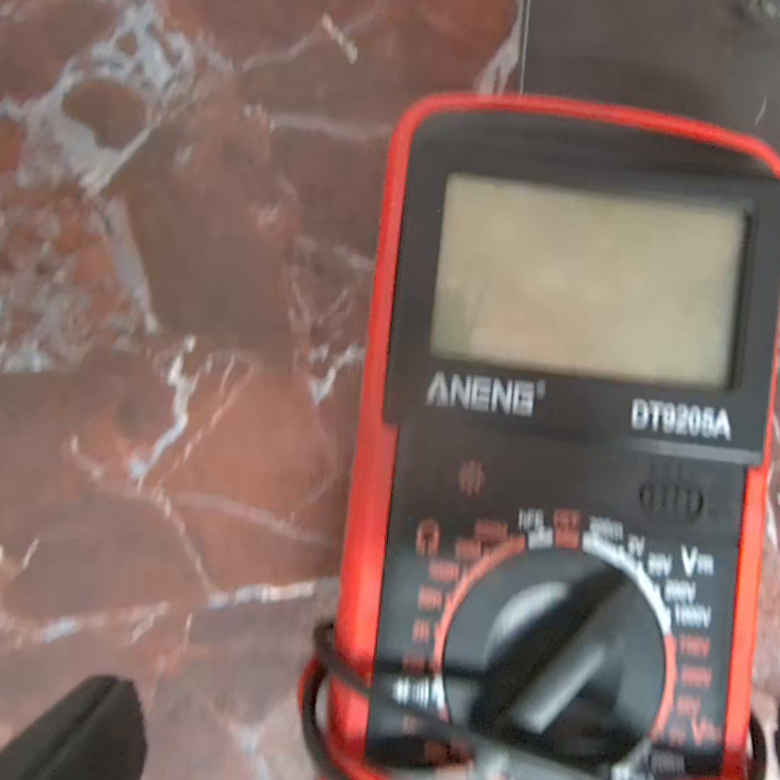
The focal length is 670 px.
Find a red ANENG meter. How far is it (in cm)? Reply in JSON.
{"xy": [537, 749], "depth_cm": 12.6}
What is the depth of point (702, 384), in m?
0.135
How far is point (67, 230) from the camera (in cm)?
16.1
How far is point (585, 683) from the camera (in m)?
0.131
